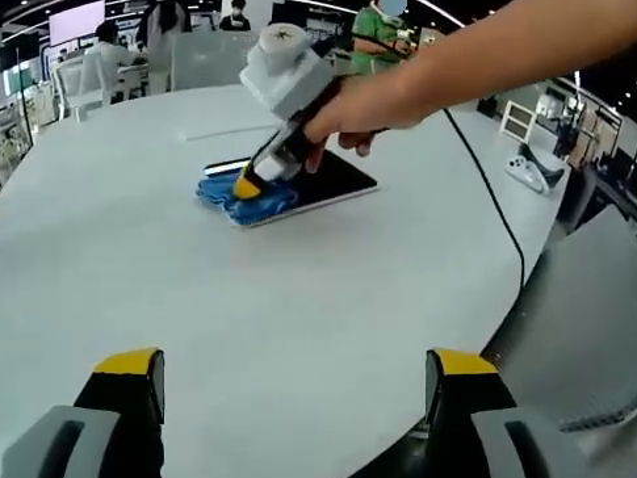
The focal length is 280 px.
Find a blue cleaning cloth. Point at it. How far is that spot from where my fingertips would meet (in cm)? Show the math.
Where the fingertips would meet: at (282, 337), depth: about 12.4 cm
Blue cleaning cloth: at (279, 197), depth: about 33.6 cm
Ahead = object depth - fingertip depth = 33.6 - 12.4 = 21.2 cm
Right of the fingertips: about -0.8 cm
Down from the fingertips: about -9.0 cm
Straight-line distance = sqrt(ahead^2 + right^2 + down^2) = sqrt(21.2^2 + (-0.8)^2 + (-9.0)^2) = 23.0 cm
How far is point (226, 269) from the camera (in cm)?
27.3
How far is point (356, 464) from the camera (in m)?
0.135
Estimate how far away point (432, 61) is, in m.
0.170
